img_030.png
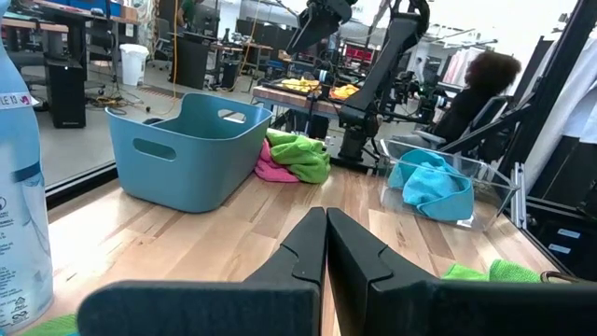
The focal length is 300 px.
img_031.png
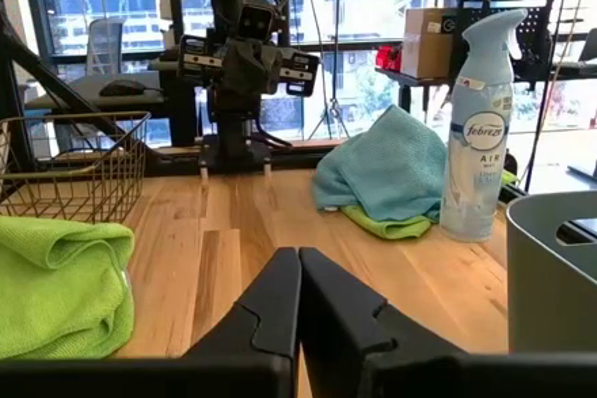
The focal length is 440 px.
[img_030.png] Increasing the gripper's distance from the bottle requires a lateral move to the right.
